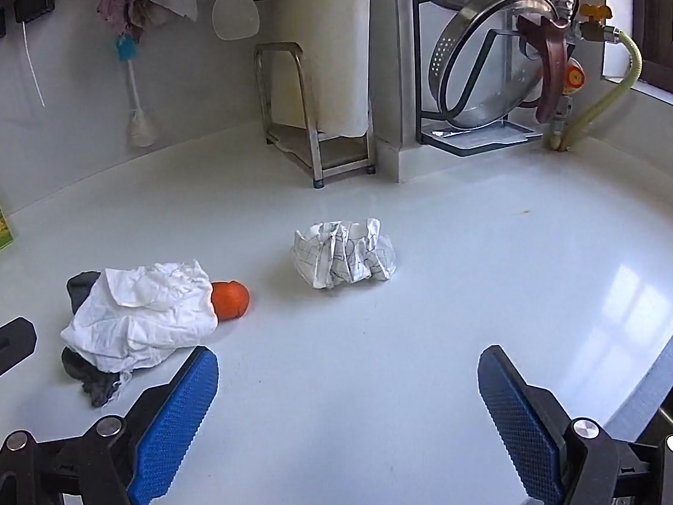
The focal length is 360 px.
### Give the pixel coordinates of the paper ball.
x=345, y=255

